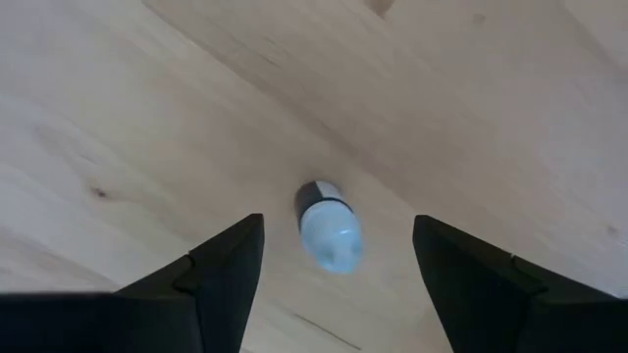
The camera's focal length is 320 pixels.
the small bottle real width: 1.8cm
